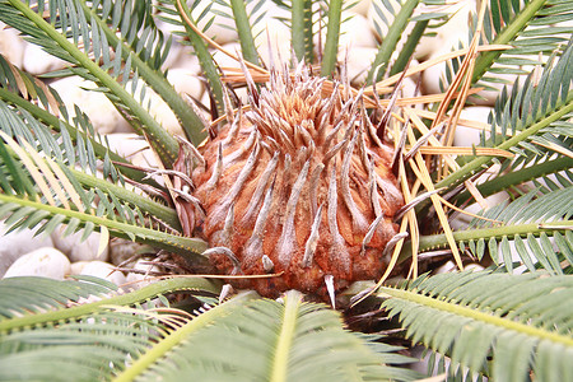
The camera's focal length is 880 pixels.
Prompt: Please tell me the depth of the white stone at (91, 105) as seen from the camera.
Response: 119.2 centimetres

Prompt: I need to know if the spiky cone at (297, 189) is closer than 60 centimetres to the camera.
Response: no

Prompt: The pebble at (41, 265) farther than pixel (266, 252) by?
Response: 19.1 centimetres

